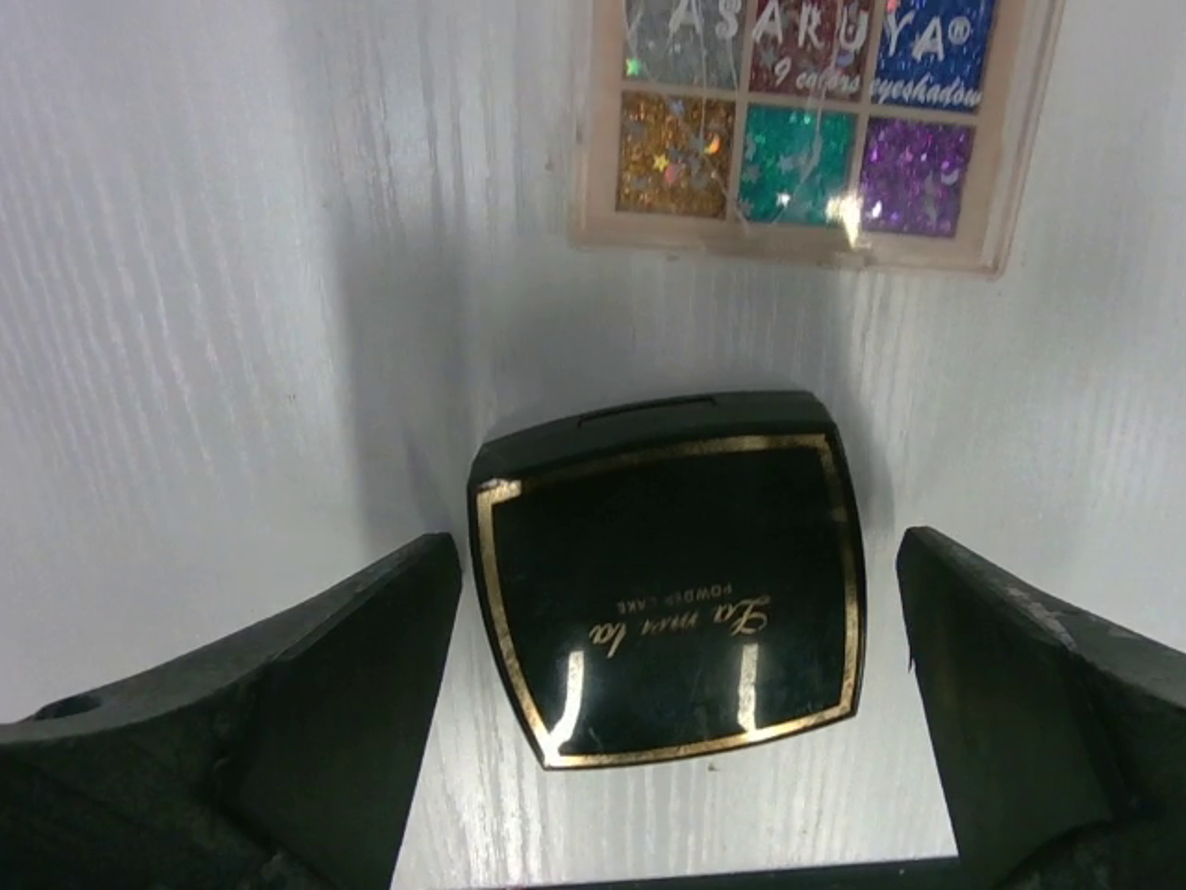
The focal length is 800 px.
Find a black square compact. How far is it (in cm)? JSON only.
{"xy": [668, 584], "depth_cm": 13.6}
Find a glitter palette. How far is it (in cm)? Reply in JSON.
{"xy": [805, 130], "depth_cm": 12.3}
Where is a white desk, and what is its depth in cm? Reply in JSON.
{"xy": [112, 279], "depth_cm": 12.6}
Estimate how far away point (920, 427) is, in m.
0.15
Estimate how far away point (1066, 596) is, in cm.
16.9
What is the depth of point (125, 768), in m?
0.06
